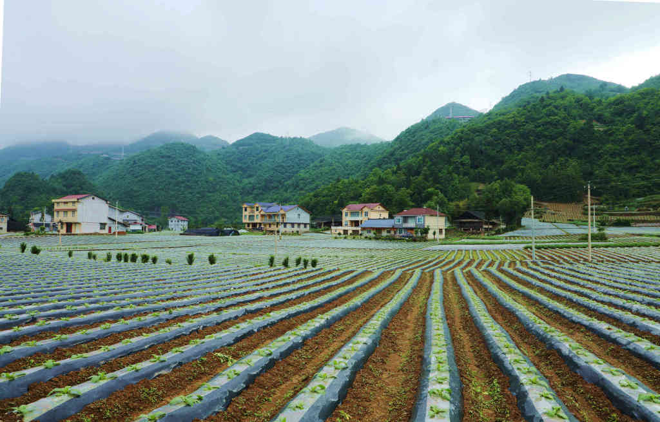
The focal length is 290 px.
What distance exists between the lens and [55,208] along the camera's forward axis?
49.5 m

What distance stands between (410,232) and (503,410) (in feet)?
179

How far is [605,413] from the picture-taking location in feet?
11.7

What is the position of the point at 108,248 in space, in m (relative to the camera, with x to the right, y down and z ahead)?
(-20.98, 3.54, 27.77)

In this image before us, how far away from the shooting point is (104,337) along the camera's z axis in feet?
17.0

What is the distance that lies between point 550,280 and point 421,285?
534 cm

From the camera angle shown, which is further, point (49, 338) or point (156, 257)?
point (156, 257)

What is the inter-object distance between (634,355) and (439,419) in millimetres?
4442

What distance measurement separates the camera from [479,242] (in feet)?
136

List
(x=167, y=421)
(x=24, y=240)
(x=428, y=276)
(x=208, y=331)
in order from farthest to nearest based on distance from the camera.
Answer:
(x=24, y=240), (x=428, y=276), (x=208, y=331), (x=167, y=421)

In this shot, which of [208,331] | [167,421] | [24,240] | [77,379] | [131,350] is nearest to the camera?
[167,421]

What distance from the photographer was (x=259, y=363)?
441cm

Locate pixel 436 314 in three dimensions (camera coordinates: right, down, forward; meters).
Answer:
(2.84, 2.77, 7.81)

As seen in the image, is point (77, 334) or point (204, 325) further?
point (204, 325)

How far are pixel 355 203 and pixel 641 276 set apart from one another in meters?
59.6

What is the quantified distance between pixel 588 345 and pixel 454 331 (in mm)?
2345

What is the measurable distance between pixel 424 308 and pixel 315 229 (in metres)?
67.8

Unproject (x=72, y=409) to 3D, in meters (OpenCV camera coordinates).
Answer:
(-2.62, 2.02, 2.98)

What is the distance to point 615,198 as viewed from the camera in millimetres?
65438

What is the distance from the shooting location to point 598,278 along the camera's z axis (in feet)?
39.9

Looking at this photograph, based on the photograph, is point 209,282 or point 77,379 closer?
point 77,379

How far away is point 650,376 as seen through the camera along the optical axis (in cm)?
431

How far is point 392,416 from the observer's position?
11.7 feet
